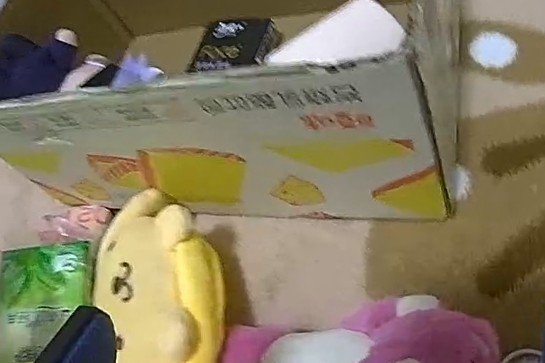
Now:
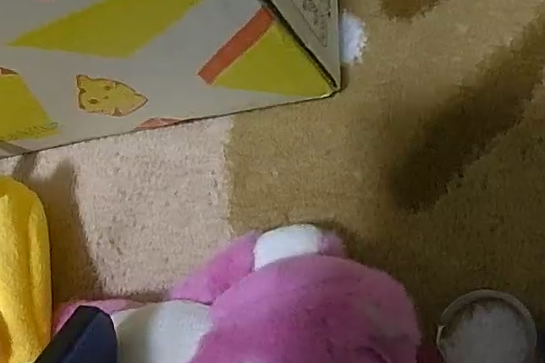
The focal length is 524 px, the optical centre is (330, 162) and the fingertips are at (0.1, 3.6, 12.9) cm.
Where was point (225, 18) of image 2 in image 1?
[410, 165]
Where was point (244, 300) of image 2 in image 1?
[401, 328]
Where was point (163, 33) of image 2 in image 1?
[369, 165]
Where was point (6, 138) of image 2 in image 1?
[183, 199]
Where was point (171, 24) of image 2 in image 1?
[377, 162]
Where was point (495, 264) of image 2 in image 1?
[537, 334]
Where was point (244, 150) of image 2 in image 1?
[380, 244]
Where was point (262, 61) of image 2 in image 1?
[414, 192]
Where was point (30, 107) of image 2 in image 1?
[231, 184]
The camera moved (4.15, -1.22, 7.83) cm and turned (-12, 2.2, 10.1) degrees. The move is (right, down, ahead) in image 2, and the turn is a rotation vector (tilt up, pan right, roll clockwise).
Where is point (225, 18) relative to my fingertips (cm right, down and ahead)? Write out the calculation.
In image 1: (410, 165)
Lens distortion: small
With the camera's turn undone = (410, 165) rotated by (12, -2.2, -10.1) degrees = (381, 42)
Parallax in x = 381 - 225 = 156 px
Pixels from centre = 381 - 330 = 51 px
Depth = (focal length · move right - pixels from centre · move ahead) / parallax = (524 · 4.15 - 51 · 7.83) / 156 = (2174.6 - 399.33) / 156 = 1775.27 / 156 = 11.4 cm
Right of the camera ≈ -2.4 cm
Down from the camera ≈ -3.2 cm
From the fingertips = (right, down, depth) - fingertips = (-2.4, -3.2, 11.4) - (0.1, 3.6, 12.9) = (-2.5, -6.8, -1.5) cm
Between the fingers? no
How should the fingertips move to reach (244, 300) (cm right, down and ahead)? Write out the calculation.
In image 1: (401, 328)
Lens distortion: small
With the camera's turn undone = (401, 328) rotated by (12, -2.2, -10.1) degrees = (396, 201)
Parallax in x = 396 - 244 = 152 px
Pixels from centre = 396 - 330 = 66 px
Depth = (focal length · move right - pixels from centre · move ahead) / parallax = (524 · 4.15 - 66 · 7.83) / 152 = (2174.6 - 516.78) / 152 = 1657.82 / 152 = 10.9 cm
Right of the camera = (x - centre x) · depth / focal length = (244 - 330) · 10.9 / 524 = -1.8 cm
Down from the camera = (y - centre y) · depth / focal length = (300 - 162) · 10.9 / 524 = 2.9 cm
From the fingertips = (right, down, depth) - fingertips = (-1.8, 2.9, 10.9) - (0.1, 3.6, 12.9) = (-1.9, -0.7, -2.0) cm
Between the fingers? maybe
